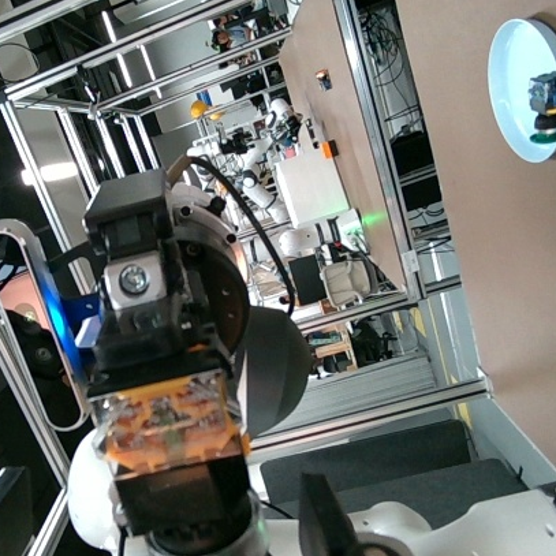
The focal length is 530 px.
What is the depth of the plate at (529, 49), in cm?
67.2
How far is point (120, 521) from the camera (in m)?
0.21
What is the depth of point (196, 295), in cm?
27.6
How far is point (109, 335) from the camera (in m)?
0.19
